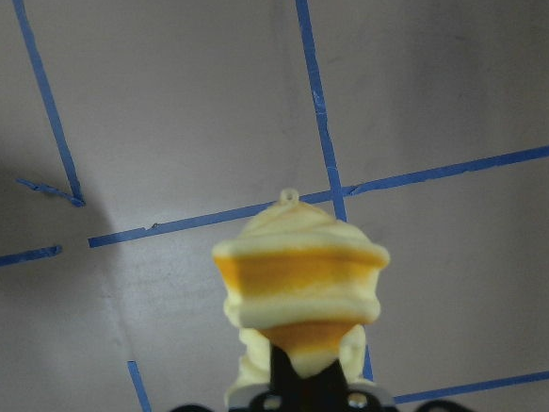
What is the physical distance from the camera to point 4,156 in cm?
41.7

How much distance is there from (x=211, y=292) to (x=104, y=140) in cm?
18.3

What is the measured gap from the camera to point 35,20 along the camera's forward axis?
1.269 feet

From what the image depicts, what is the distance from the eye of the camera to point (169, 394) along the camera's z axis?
1.574ft

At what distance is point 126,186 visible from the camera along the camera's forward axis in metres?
0.422

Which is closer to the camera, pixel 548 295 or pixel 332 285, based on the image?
pixel 332 285

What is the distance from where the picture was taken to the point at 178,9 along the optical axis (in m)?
0.383

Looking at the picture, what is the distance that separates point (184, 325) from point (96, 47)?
0.930ft

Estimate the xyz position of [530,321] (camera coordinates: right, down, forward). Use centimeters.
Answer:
(26.3, 11.8, 45.1)

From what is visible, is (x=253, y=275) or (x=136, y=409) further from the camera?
(x=136, y=409)

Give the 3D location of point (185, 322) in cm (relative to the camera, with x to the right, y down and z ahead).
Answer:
(-9.3, 12.2, 45.8)

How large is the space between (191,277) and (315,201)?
0.485 feet

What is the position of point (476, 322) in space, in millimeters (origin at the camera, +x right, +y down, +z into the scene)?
(208, 121, 453)

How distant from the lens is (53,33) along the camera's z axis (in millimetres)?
389

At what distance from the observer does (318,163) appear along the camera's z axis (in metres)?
0.414

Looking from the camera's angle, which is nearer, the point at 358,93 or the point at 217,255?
the point at 217,255

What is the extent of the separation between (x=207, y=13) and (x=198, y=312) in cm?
28.8

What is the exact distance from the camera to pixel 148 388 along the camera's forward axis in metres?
0.478

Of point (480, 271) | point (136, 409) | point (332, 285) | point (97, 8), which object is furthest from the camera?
point (136, 409)

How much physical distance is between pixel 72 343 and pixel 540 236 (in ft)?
1.609

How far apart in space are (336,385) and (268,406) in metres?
0.023

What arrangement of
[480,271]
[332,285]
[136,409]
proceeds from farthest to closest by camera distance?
[136,409], [480,271], [332,285]

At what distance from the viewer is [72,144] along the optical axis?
413 millimetres
